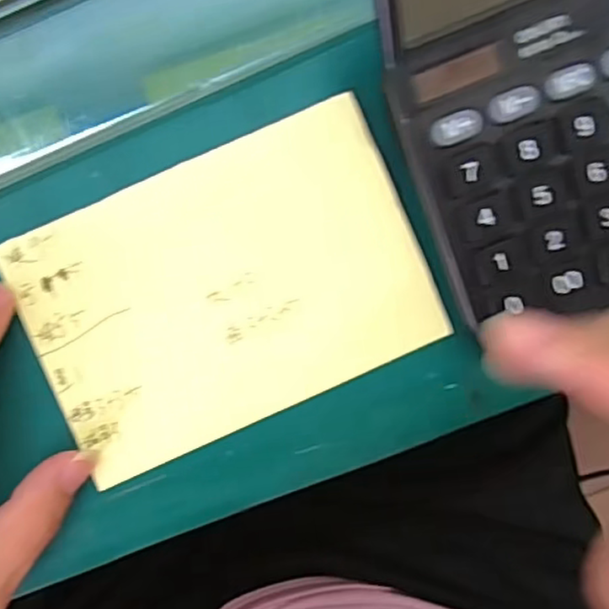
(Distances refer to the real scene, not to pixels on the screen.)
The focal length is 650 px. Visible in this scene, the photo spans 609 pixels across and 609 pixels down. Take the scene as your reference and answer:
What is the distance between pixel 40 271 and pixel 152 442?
0.257 feet

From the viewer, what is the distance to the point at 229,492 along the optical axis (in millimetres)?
249

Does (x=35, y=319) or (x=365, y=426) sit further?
(x=365, y=426)

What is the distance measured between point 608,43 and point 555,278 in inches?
3.27

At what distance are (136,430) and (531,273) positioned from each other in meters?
0.16

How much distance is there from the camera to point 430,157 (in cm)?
24.6

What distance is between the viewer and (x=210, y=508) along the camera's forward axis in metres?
0.25

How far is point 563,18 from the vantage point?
25.0cm

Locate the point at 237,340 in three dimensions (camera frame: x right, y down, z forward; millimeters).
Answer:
(-27, 15, 252)

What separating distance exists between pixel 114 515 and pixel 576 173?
0.696 ft

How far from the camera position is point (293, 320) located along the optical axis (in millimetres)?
258

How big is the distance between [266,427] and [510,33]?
0.16m

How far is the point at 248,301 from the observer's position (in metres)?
0.25

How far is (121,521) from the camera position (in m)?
0.24

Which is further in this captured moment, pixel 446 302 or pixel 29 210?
pixel 446 302

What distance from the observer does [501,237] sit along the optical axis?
25.3 cm

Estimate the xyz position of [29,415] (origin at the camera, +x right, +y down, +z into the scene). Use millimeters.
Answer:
(-107, 44, 238)

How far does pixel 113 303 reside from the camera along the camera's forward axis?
244 mm

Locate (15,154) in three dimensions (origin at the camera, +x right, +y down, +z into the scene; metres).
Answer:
(-0.112, -0.058, 0.242)

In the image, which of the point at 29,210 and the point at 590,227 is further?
the point at 590,227

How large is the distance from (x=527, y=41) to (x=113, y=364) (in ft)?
0.61
